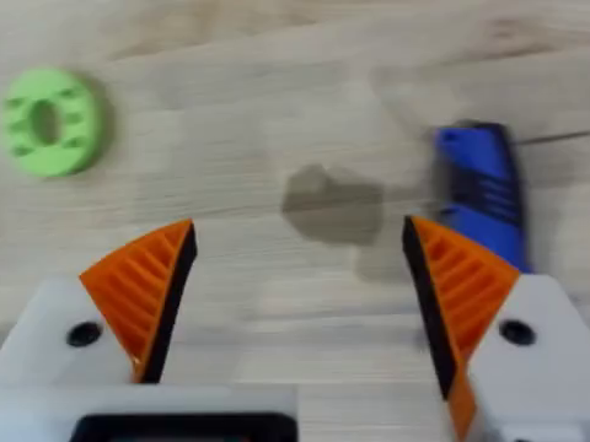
Along the viewing direction, how far away is the surface at (278, 366)? Use a full sentence.
The distance between the lens and the surface at (278, 366) is 14.8 inches.
Estimate the depth separation of the surface at (11, 141) relative to the surface at (577, 68). Use a full sentence.
The difference in camera distance, the surface at (11, 141) minus the surface at (577, 68), is 3.0 inches.
how far is the surface at (278, 366) from the surface at (577, 68) in real life
Use a full sentence.
The estimated distance from the surface at (278, 366) to the surface at (577, 68) is 12.2 inches.
Judging from the image, how far is the surface at (164, 119) from the surface at (156, 50)? Use a full sentence.
The surface at (164, 119) and the surface at (156, 50) are 2.2 inches apart.
In three-dimensional space, how far apart are the surface at (11, 141) and the surface at (347, 95)? Use a full sentence.
In the real scene, the surface at (11, 141) and the surface at (347, 95) are separated by 11.1 inches, point to point.
Find the depth of the surface at (347, 95). Use a full sentence.
Measured from the camera, the surface at (347, 95) is 13.0 inches away.
